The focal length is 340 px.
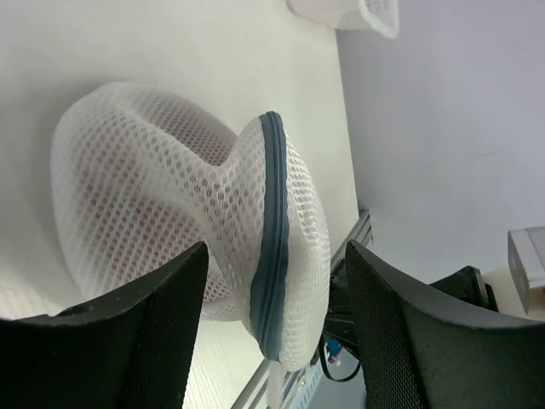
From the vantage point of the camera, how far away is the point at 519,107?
1.871ft

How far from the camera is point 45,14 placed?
18.3 centimetres

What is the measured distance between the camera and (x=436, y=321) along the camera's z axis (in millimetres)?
65

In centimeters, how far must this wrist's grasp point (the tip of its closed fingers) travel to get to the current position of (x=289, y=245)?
0.8

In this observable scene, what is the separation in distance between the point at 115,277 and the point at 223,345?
17.5cm

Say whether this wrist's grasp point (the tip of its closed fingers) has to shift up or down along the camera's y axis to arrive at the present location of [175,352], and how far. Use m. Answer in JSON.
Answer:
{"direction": "down", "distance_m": 0.026}

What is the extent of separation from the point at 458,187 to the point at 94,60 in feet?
2.17

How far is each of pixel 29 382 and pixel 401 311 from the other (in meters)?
0.07

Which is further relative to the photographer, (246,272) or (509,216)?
(509,216)

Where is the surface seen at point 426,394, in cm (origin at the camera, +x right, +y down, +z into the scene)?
(3.2, 4.0, 7.1)

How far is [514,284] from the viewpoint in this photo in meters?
0.21

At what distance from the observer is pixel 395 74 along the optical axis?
63.7 cm

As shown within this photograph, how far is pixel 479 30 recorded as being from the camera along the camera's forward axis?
0.56 m

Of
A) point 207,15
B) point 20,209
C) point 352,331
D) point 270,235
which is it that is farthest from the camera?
point 207,15

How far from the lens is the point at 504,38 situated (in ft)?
1.79

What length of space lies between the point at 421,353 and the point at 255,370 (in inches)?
13.14

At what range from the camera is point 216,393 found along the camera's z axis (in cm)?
31.0

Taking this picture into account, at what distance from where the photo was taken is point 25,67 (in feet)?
0.57

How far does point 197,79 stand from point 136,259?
179 mm

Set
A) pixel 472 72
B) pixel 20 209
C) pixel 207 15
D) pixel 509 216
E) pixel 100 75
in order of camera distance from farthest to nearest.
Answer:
1. pixel 509 216
2. pixel 472 72
3. pixel 207 15
4. pixel 100 75
5. pixel 20 209

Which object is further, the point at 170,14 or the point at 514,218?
the point at 514,218

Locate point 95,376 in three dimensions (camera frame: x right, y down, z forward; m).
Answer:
(-0.033, 0.031, 0.061)

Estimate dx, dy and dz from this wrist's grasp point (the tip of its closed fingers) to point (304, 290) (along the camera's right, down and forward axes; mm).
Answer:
(14, 19, 3)

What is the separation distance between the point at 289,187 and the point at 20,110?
0.15m

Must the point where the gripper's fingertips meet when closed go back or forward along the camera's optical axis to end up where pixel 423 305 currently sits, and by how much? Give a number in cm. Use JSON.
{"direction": "back", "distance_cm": 7.0}

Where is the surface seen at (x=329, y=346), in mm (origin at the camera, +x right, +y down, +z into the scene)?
(77, 206, 493)

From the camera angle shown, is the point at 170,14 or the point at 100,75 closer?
the point at 100,75
